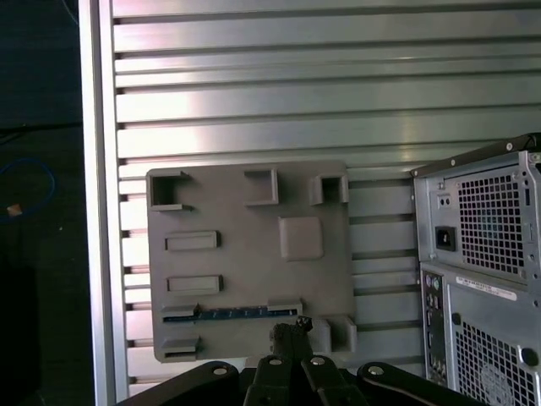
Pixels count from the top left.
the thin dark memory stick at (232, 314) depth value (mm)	343
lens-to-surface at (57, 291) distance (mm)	1158
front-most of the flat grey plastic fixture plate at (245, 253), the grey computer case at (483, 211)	grey computer case
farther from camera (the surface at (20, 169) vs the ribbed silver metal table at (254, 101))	surface at (20, 169)
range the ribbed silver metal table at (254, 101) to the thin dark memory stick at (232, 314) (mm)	230
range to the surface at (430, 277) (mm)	342
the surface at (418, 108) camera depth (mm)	378
